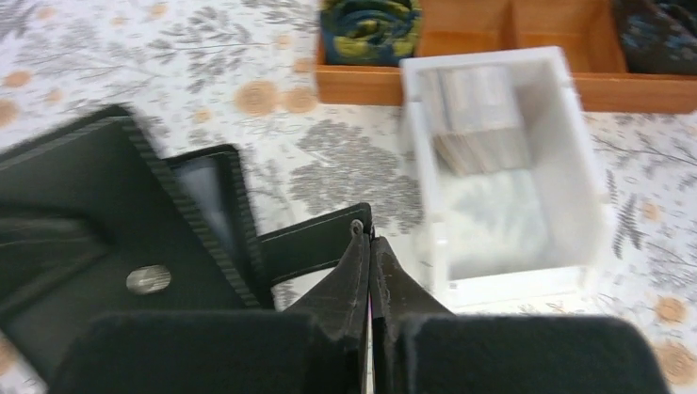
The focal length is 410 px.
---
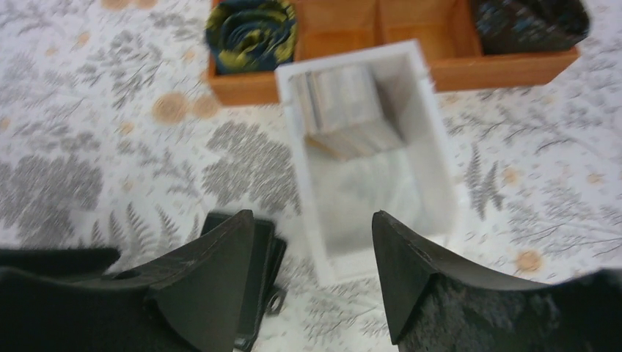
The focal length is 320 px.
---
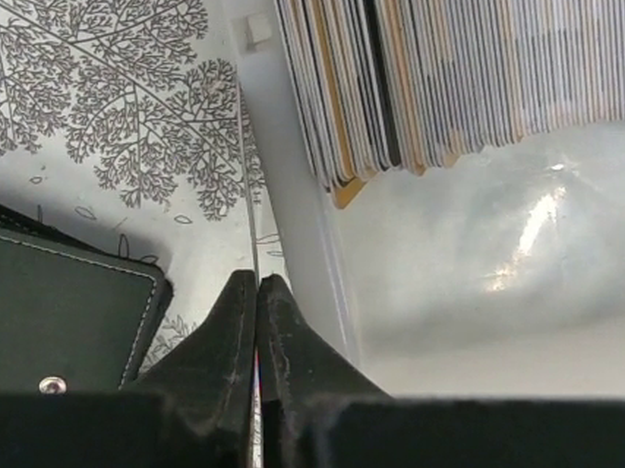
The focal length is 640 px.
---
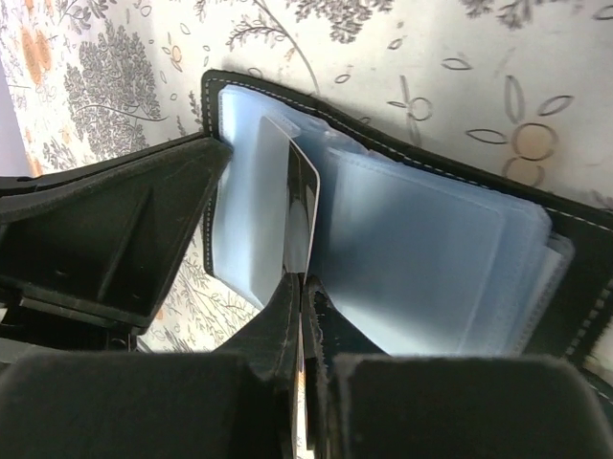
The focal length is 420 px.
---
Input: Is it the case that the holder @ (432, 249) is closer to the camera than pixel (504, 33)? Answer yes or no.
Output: no
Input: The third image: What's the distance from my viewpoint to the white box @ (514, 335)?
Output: 225mm
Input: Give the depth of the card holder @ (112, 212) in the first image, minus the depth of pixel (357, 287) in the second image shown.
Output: -163mm
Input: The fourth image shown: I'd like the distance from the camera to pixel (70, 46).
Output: 286mm
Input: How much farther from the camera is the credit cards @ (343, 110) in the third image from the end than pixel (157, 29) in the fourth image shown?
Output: 46mm
